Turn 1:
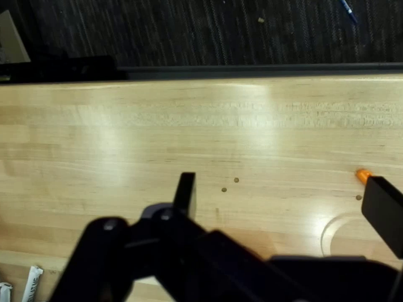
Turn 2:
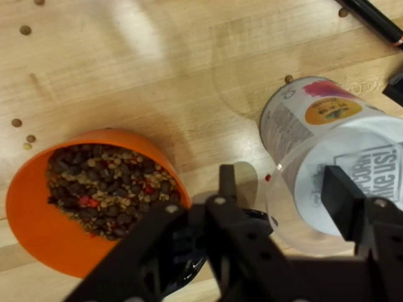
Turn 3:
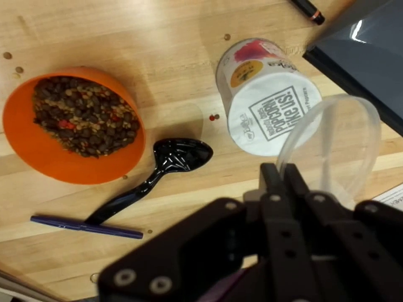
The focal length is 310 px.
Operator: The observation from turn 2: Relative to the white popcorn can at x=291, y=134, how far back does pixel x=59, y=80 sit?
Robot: 0.043 m
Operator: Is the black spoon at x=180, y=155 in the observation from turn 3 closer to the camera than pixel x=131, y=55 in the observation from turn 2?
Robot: No
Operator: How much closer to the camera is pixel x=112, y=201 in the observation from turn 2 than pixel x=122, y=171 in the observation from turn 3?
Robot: 0.080 m
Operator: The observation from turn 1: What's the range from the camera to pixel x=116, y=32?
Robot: 1.401 m
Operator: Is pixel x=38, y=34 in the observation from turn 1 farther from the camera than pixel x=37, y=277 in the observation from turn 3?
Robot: Yes
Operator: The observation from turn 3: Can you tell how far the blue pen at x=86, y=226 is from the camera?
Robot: 0.412 m
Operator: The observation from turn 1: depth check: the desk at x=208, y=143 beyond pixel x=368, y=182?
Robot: Yes
